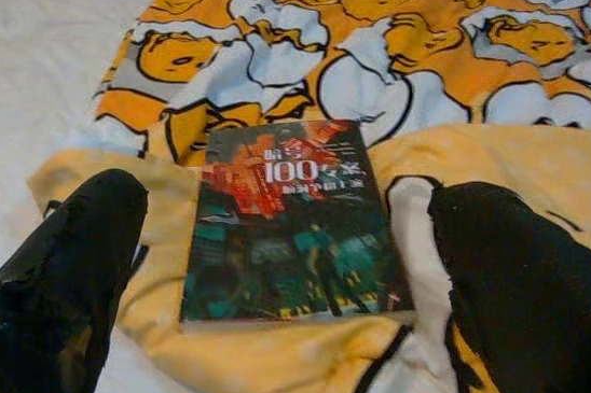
The camera depth at the book at 292,222 is 31.8 centimeters.
In reality, the book at 292,222 is 13.5 centimeters wide.
